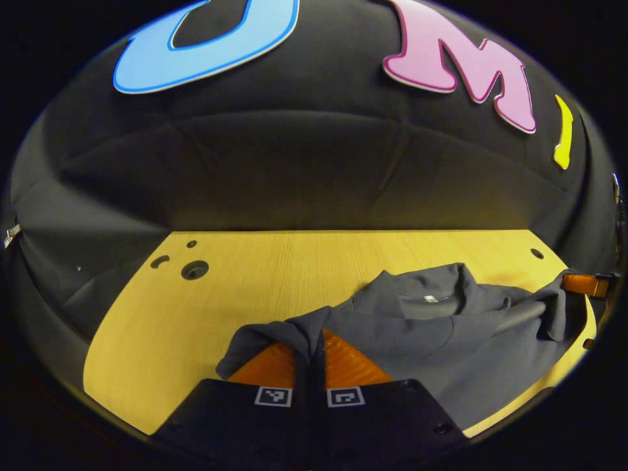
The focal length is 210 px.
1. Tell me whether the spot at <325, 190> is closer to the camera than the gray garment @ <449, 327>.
No
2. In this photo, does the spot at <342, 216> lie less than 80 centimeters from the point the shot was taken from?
Yes
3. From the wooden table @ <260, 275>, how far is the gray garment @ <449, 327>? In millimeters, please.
As the crow flies, the wooden table @ <260, 275> to the gray garment @ <449, 327> is 292 millimeters.
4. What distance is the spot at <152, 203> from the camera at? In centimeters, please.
The distance between the lens and the spot at <152, 203> is 33.2 centimeters.
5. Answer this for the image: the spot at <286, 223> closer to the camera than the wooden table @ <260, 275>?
No
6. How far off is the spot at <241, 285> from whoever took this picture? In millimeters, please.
In camera coordinates, the spot at <241, 285> has a depth of 306 millimeters.
